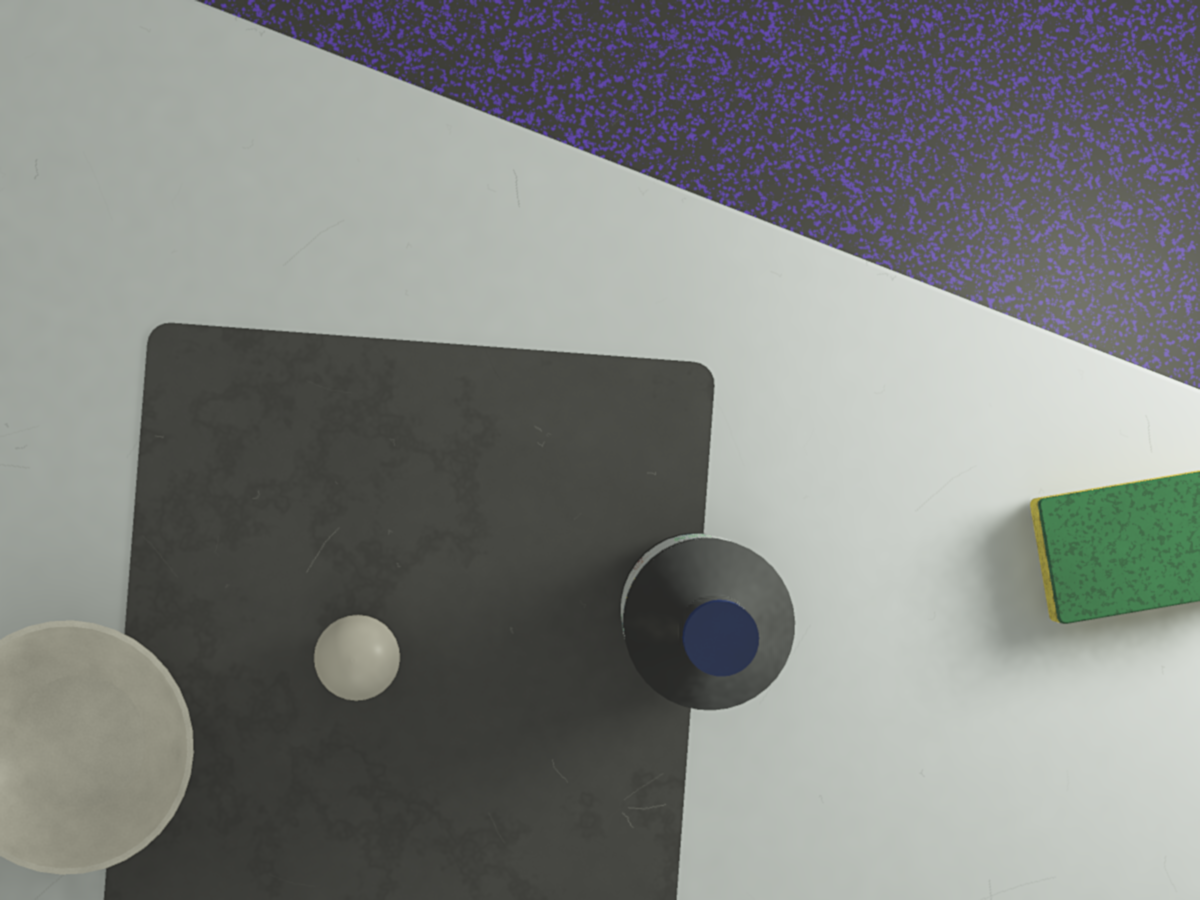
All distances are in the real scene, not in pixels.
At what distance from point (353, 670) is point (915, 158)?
3.141ft

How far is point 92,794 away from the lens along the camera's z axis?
133.3cm

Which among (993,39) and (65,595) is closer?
(65,595)

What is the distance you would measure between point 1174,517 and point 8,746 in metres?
0.60

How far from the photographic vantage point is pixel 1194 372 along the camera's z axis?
2102 mm

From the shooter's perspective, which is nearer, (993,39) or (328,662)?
(328,662)

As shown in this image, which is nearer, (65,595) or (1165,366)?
(65,595)

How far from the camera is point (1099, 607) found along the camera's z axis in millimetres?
1309

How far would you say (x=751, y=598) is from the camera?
1.11 m

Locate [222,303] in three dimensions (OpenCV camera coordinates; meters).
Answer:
(-0.194, -0.075, 1.342)

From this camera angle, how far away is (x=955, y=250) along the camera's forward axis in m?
2.10

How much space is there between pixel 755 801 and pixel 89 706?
0.34 meters

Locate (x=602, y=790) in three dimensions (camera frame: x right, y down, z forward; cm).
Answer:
(0.1, 17.5, 133.7)

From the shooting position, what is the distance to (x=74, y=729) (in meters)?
1.33

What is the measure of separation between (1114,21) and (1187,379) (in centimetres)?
29.5

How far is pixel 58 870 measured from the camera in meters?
1.30

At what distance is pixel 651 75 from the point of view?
210.6cm

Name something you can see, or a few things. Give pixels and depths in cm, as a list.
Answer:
- bowl (86, 747): 133.3 cm
